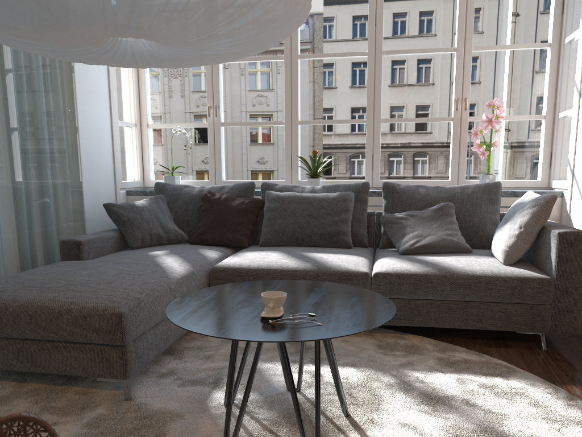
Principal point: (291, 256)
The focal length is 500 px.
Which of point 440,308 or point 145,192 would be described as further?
point 145,192

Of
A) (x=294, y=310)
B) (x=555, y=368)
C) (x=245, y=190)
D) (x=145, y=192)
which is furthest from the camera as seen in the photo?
(x=145, y=192)

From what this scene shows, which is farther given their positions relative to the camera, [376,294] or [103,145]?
[103,145]

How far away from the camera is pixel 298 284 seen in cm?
221

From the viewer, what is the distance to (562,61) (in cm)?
376

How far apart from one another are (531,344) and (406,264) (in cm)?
82

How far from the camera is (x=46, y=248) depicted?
3.32 meters

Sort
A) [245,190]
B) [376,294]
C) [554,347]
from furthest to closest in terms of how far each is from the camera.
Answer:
[245,190], [554,347], [376,294]

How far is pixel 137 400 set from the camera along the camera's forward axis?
213 cm

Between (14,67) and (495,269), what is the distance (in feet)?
9.93

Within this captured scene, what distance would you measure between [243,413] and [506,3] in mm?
58090

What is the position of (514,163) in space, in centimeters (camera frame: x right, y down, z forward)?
(2181, -906, 4915)

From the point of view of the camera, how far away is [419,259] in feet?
9.94

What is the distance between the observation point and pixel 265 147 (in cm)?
6053

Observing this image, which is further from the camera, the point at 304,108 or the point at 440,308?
the point at 304,108

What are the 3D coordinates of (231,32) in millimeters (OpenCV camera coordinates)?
(-220, -826, 1858)

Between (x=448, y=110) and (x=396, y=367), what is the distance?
55966mm

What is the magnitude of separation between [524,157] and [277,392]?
173 feet

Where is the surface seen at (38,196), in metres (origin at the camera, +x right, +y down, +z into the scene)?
(-1.62, -0.38, 3.23)

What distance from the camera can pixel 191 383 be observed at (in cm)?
230

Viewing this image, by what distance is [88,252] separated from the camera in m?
3.16

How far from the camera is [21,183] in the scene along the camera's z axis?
3.07 meters

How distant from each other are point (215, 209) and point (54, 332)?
176 centimetres
